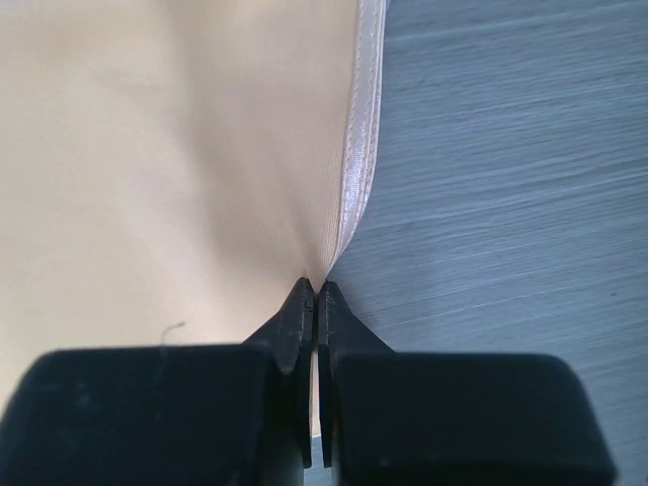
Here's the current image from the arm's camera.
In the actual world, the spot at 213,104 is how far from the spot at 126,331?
126 mm
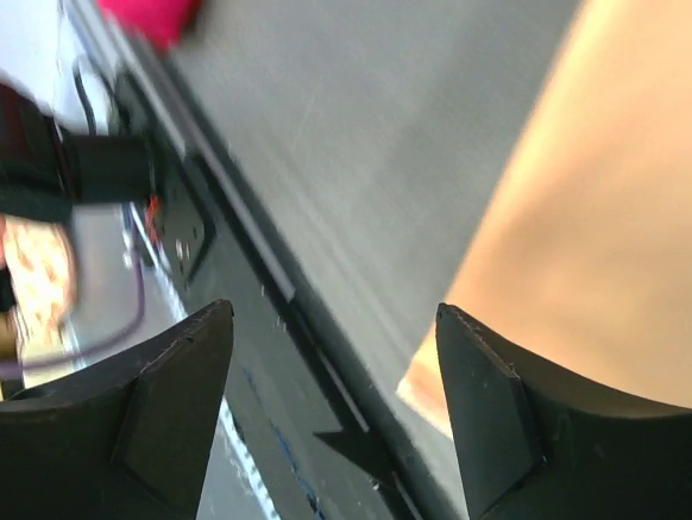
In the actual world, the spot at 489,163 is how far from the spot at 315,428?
181 mm
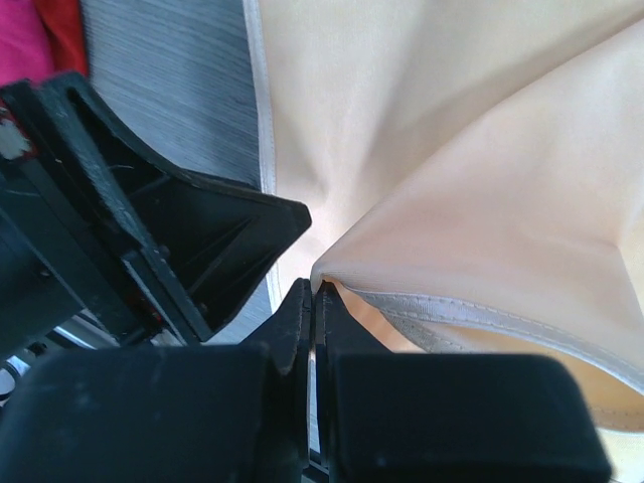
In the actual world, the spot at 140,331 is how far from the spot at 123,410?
122 mm
